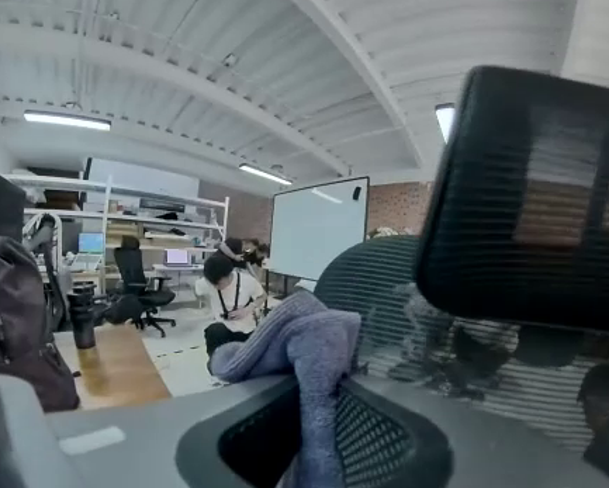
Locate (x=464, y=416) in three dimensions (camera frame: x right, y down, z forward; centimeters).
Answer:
(5.2, 5.7, 4.5)

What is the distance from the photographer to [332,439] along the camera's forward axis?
70 millimetres

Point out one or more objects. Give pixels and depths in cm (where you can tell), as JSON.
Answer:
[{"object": "blue-grey cloth", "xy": [304, 374], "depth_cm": 8.0}, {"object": "headrest", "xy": [605, 215]}]

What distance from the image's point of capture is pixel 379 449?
5.2cm

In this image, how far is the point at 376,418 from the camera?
5.8 centimetres

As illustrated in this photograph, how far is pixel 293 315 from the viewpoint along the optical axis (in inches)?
3.57

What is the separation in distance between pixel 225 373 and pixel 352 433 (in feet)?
0.206

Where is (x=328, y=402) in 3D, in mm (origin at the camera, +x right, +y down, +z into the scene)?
(9, 68, 76)

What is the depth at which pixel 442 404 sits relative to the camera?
5.5 cm

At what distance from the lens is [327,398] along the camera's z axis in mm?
76

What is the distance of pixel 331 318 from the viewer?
0.291 feet

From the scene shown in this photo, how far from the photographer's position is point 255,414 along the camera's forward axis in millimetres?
59
